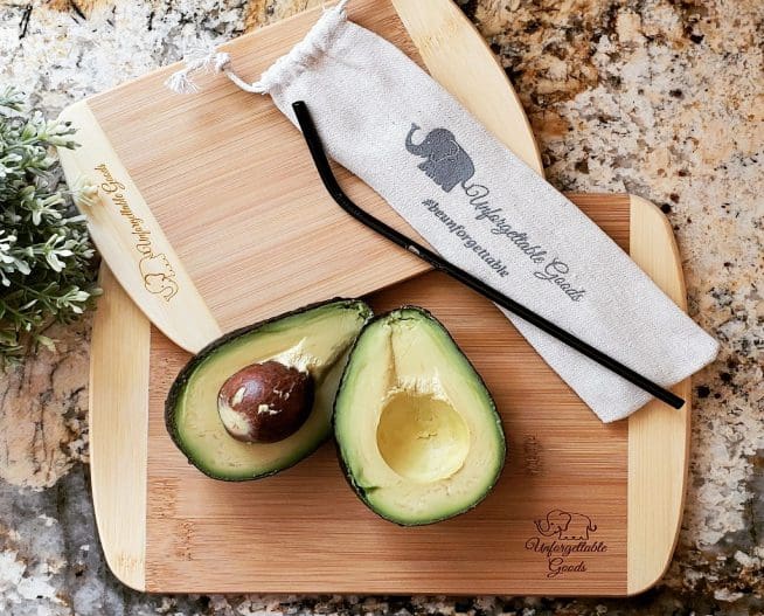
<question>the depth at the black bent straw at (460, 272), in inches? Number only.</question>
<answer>24.3</answer>
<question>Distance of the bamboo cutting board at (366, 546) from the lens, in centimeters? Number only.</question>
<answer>62.5</answer>
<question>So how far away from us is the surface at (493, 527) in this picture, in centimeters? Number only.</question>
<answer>62.4</answer>
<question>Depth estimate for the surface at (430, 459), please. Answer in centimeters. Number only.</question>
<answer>60.8</answer>
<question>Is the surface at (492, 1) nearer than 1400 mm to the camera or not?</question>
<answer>yes</answer>
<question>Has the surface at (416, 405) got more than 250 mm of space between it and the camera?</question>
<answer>yes</answer>
